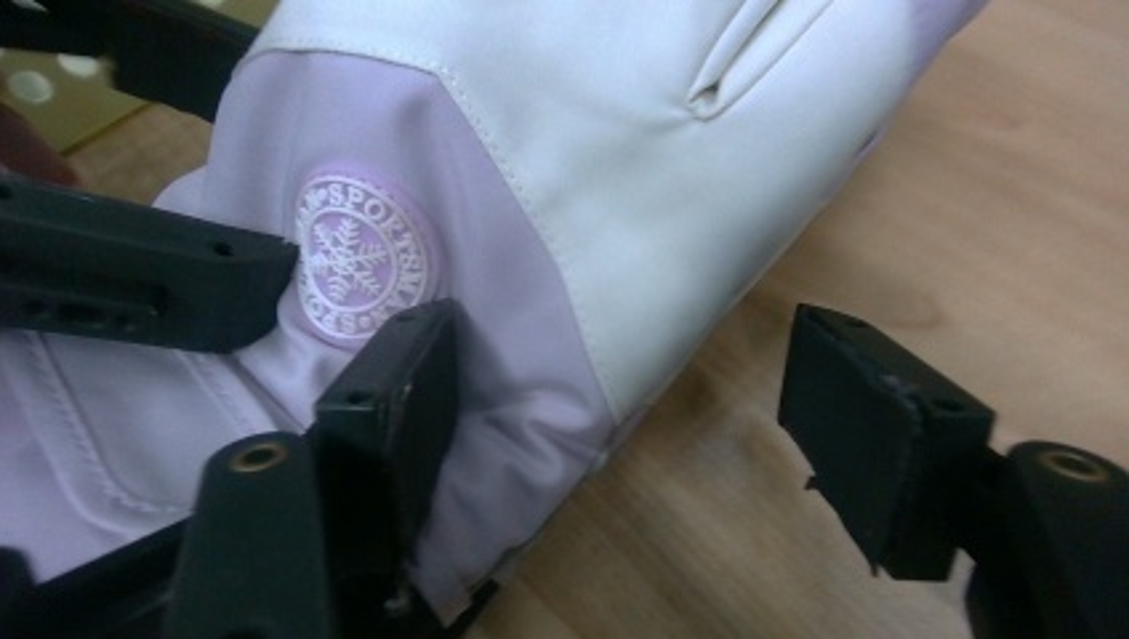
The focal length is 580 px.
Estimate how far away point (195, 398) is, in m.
0.098
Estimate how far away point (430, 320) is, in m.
0.082
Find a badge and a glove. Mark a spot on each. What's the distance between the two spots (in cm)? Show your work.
Badge: pixel (363, 259), depth ≈ 9.8 cm
Glove: pixel (557, 187), depth ≈ 9.3 cm
Gap in the image plane ≈ 3.5 cm
Depth gap = 9.8 − 9.3 = 0.5 cm
Total distance = √(gap in the image plane² + depth gap²) = √(3.5² + 0.5²) = 3.5 cm
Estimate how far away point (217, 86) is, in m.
0.138
